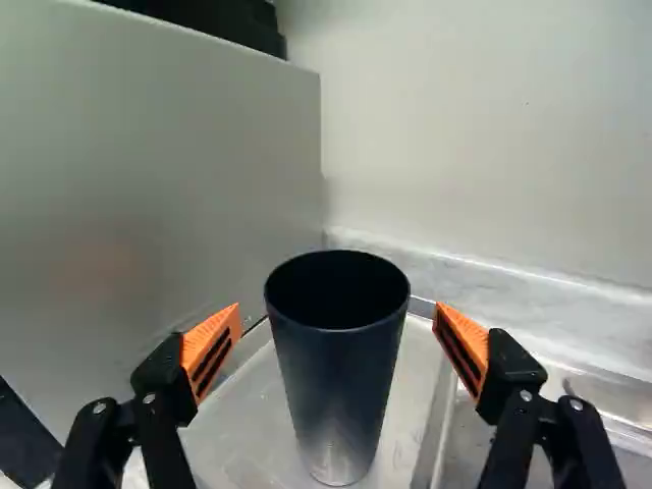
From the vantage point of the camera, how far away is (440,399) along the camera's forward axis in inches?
9.43

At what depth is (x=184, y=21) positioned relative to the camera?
0.19 metres

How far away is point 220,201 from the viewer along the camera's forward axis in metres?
0.23

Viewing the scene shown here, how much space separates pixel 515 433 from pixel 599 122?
1.127 feet

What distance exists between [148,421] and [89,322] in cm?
11.5

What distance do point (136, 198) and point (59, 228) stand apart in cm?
4.5

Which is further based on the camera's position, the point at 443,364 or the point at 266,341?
the point at 266,341

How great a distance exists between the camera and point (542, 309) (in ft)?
1.05

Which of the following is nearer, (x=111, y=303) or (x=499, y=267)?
(x=111, y=303)

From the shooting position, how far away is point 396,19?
30.5cm

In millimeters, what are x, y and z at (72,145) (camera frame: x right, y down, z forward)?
(-150, -62, 135)

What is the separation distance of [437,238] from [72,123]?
0.40 meters

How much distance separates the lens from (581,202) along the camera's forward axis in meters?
0.28

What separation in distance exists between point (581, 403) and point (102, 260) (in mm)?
272

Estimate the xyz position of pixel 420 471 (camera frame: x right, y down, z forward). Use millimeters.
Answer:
(71, 180, 198)

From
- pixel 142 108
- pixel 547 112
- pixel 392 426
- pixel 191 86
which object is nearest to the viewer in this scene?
pixel 142 108

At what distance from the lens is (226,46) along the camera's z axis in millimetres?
200

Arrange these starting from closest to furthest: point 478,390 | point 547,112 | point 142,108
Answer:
point 478,390 < point 142,108 < point 547,112

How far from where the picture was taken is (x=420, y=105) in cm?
32.8

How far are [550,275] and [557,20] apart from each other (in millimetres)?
285

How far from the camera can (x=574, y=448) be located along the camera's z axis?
0.280ft

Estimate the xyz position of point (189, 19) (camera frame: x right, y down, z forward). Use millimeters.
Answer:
(-120, -194, 196)

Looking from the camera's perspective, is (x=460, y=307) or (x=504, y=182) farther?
(x=460, y=307)
